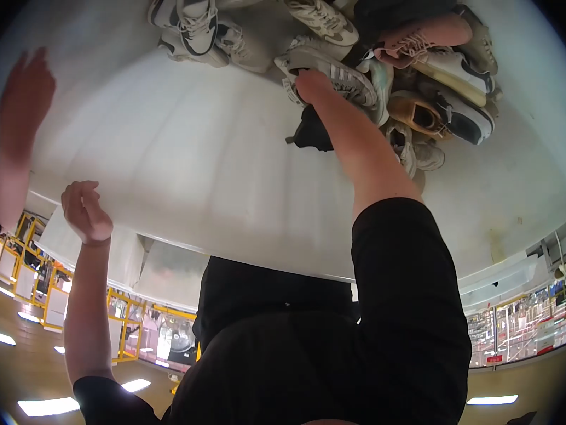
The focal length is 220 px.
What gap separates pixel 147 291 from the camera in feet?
6.567

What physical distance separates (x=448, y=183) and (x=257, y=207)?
71.1 centimetres

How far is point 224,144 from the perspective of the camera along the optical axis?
16.92 inches

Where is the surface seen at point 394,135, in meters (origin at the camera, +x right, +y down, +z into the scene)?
(0.387, -0.271, 0.646)

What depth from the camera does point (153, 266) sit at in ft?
6.729

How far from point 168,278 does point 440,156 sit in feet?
8.239

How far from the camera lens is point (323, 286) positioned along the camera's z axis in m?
0.434

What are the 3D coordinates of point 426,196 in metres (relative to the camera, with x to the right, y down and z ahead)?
(0.546, -0.065, 0.696)

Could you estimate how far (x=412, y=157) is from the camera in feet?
2.156

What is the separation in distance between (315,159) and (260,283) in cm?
34.1

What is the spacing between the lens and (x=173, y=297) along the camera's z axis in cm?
207.7

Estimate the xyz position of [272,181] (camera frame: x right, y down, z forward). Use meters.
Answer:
(-0.023, -0.066, 0.456)

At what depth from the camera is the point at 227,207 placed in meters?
0.383

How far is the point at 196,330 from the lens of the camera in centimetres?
49.3

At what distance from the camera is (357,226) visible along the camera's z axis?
10.24 inches
